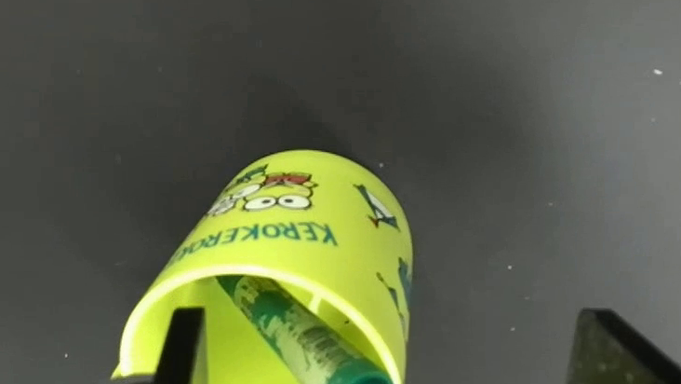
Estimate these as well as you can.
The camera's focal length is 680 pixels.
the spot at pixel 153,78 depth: 26.5 cm.
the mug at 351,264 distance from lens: 20.1 cm.
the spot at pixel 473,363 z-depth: 29.8 cm.
